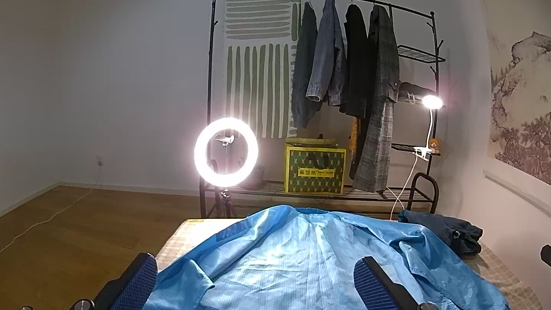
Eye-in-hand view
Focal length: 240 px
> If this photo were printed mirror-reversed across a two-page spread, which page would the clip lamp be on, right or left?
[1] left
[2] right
1
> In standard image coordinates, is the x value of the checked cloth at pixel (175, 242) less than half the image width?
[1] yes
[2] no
1
